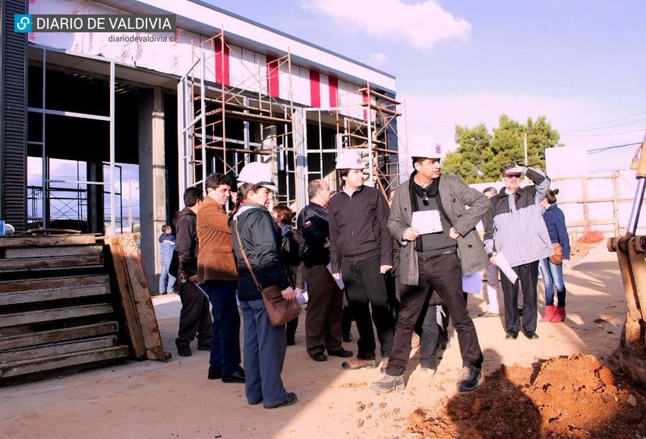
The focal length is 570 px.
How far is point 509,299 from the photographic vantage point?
6.38 meters

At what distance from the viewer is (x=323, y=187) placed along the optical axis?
6.31m

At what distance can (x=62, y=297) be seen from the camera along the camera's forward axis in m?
5.66

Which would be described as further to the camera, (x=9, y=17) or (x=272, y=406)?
(x=9, y=17)

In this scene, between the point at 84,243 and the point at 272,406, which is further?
the point at 84,243

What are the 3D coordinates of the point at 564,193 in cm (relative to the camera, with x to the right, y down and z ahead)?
(849, -91, 1989)

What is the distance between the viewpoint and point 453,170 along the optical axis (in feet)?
155

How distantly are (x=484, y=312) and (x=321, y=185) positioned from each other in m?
3.89

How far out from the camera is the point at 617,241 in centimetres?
426

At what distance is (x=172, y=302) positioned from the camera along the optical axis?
442 inches

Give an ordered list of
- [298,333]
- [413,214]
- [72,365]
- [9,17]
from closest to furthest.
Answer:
[413,214], [72,365], [298,333], [9,17]

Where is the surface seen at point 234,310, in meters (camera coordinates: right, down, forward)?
(-0.81, 0.84, 5.20)

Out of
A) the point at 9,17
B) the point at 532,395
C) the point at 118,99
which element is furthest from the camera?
the point at 118,99

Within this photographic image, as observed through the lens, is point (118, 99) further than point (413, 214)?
Yes

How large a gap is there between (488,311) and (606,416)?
4.96 m

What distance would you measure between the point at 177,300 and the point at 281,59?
7502mm

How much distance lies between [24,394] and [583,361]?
4.60m

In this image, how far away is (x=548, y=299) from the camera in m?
7.64

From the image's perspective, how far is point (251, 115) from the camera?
1427 centimetres

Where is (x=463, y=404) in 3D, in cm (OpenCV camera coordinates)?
(97, 128, 391)

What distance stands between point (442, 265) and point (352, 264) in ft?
3.77

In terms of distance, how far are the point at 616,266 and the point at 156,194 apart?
11.5 m

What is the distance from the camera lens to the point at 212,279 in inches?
203
